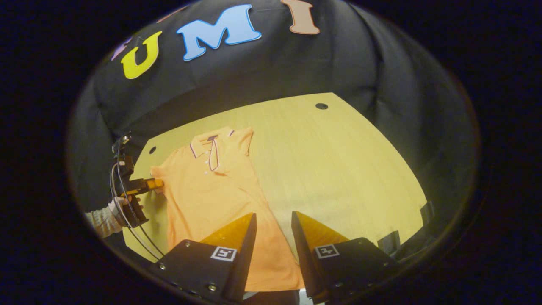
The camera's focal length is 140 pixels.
* **nearest to cam (the point at (158,129)|the point at (225,233)):** The point at (225,233)
* **the point at (381,186) z distance from camera:** 9.1 inches
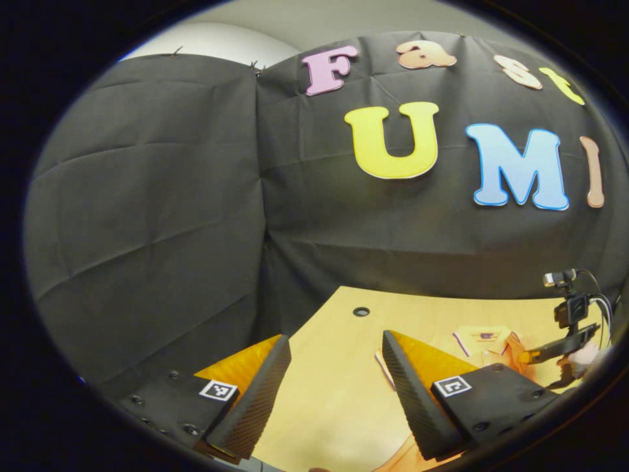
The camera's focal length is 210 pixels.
* **nearest to cam (the point at (387,264)|the point at (255,185)):** The point at (387,264)
* **the point at (384,130) z distance from camera:** 29.0 inches
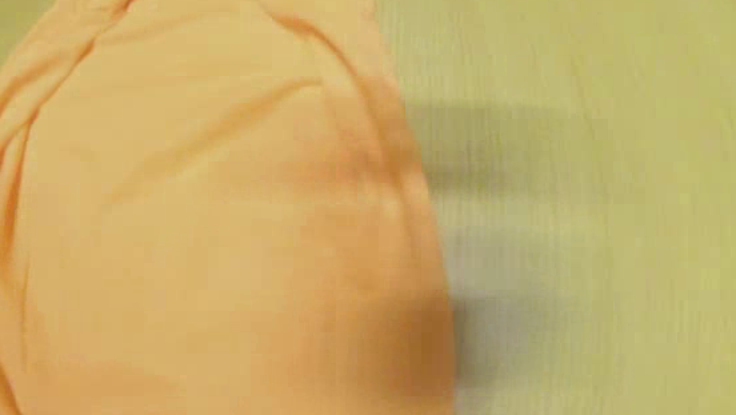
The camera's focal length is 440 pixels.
* **nearest to cam (the point at (123,131)|the point at (639,174)):** The point at (639,174)
* **the point at (67,6) z distance from camera:** 9.3 inches
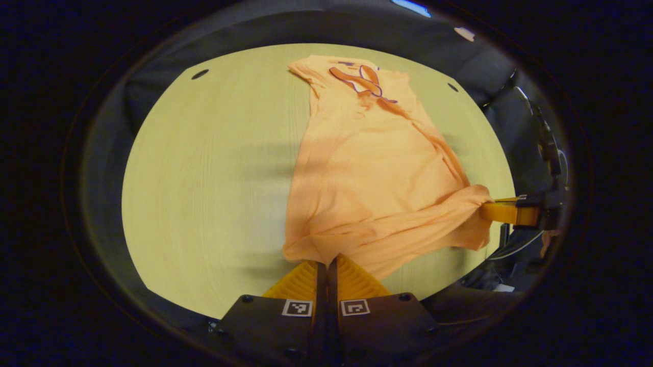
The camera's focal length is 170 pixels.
* **nearest to cam (the point at (262,251)|the point at (271,72)):** The point at (262,251)
* **the point at (244,111) z distance from camera:** 9.9 inches
